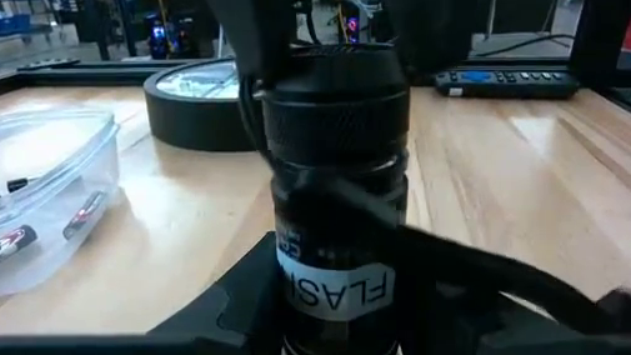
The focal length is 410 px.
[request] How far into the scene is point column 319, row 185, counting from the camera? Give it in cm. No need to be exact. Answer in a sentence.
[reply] The z-distance from the camera to point column 319, row 185 is 7 centimetres.
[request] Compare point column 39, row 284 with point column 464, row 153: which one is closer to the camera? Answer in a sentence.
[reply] Weighing point column 39, row 284 against point column 464, row 153 for camera distance, the nearer is point column 39, row 284.
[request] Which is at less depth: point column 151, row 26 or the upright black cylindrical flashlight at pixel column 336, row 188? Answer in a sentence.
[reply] Comparing point column 151, row 26 with the upright black cylindrical flashlight at pixel column 336, row 188, the nearer to the camera is the upright black cylindrical flashlight at pixel column 336, row 188.
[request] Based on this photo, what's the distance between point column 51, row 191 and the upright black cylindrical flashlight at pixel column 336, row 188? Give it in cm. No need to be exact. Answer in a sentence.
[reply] Between point column 51, row 191 and the upright black cylindrical flashlight at pixel column 336, row 188, the distance is 16 centimetres.
